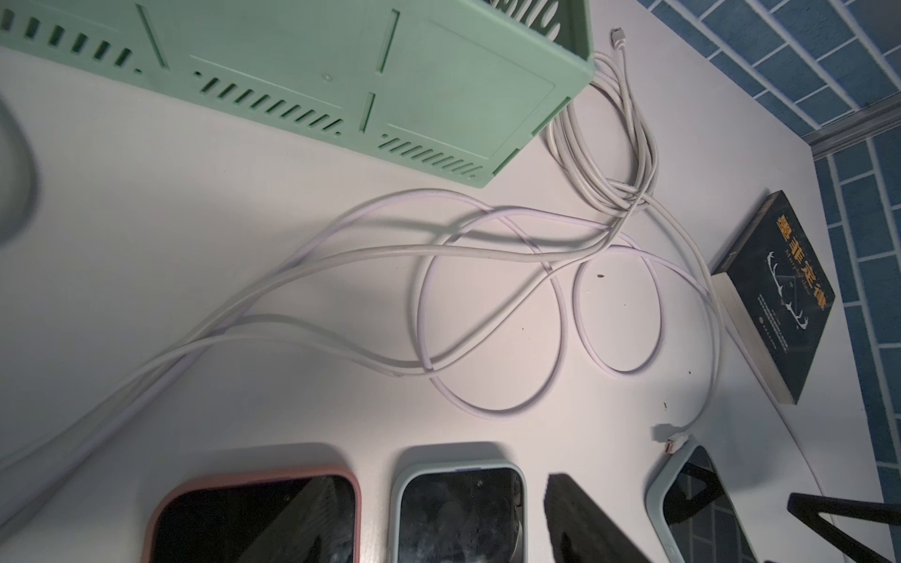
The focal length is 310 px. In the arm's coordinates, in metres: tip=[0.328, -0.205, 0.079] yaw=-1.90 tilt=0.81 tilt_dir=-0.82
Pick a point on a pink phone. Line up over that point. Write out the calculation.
Pink phone: at (286, 514)
Spot straight below the gripper: (382, 436)
Gap right in the image ≈ -0.042 m
Gap up in the image ≈ -0.003 m
Image right, in the arm's axes = (cos(yaw), sin(yaw)) = (cos(-1.90), sin(-1.90)) = (-0.323, -0.946)
Image up, in the arm's axes = (-sin(yaw), cos(yaw)) = (0.946, -0.323)
Move = gap right · image right + gap up · image up = -0.042 · (-0.323, -0.946) + (-0.003) · (0.946, -0.323) = (0.011, 0.041) m
Target = tip + move = (0.328, -0.205) + (0.011, 0.041) = (0.339, -0.164) m
Distance to move = √(0.011² + 0.041²) = 0.042 m
Lined up before moving (within 0.02 m)? 0.042 ≥ 0.02, so no
